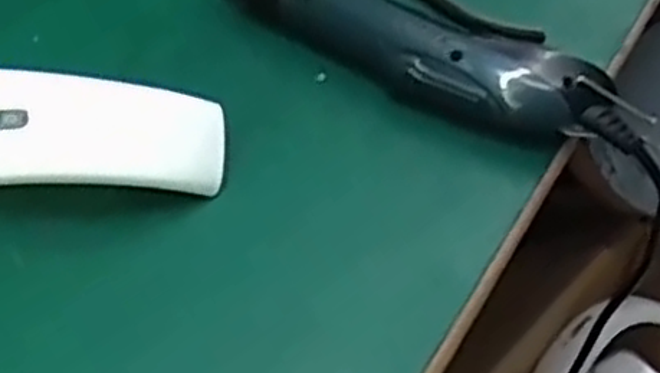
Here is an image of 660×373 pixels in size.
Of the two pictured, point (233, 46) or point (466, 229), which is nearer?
point (466, 229)

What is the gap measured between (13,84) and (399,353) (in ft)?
0.620

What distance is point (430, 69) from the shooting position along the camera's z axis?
44.4 centimetres

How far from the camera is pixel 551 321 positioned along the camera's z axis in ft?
3.178

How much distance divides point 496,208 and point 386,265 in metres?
0.056

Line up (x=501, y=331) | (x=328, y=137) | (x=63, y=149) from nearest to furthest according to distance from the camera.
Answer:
1. (x=63, y=149)
2. (x=328, y=137)
3. (x=501, y=331)

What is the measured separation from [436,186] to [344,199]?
0.132 feet

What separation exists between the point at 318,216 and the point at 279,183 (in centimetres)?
2.3

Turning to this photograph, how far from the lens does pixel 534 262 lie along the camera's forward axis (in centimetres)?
96.8

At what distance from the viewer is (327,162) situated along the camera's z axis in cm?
43.2

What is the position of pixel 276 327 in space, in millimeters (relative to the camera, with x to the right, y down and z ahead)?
(-21, 55, 388)

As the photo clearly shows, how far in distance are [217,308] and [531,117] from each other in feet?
0.536

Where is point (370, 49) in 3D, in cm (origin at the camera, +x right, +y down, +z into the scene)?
(1.9, -6.5, 45.9)

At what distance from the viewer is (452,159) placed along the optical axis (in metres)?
0.435

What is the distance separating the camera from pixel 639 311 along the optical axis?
1.042 meters

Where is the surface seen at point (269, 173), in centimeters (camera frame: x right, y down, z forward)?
(-2.6, -0.6, 42.9)

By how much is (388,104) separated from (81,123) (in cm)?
14.0

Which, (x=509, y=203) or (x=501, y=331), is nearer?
(x=509, y=203)

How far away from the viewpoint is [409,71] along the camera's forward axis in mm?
448

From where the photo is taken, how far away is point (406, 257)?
403 millimetres

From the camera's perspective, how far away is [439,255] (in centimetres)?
40.1

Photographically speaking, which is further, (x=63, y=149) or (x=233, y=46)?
(x=233, y=46)

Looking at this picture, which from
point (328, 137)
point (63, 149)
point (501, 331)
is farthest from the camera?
point (501, 331)
